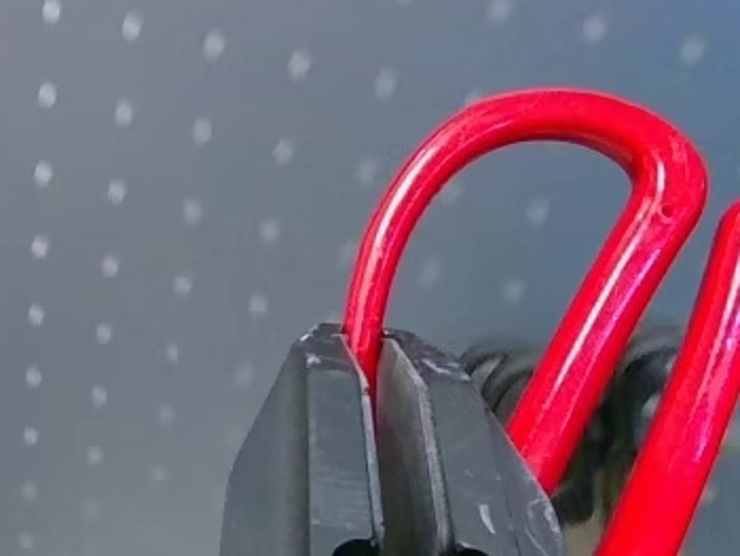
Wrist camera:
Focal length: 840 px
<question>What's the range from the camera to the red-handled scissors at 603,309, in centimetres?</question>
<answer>11.0</answer>
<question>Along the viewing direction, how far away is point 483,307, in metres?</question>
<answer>0.242</answer>
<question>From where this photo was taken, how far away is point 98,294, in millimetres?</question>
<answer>262</answer>
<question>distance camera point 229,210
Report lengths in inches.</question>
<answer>9.6</answer>
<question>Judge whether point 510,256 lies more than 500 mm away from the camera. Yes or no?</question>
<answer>No.</answer>
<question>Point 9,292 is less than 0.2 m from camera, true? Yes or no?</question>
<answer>No.</answer>
